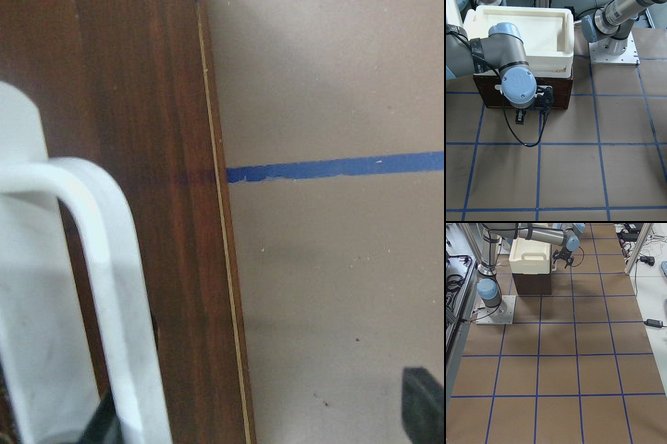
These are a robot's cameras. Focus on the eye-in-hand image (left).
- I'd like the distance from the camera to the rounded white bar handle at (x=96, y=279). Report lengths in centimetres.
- 11.3 cm
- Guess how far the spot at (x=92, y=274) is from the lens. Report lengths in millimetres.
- 113 mm
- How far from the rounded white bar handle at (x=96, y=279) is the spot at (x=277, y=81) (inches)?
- 6.8 in
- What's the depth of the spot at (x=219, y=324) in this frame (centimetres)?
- 25.1 cm
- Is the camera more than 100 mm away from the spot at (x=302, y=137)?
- yep
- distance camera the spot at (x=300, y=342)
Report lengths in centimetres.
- 27.3 cm
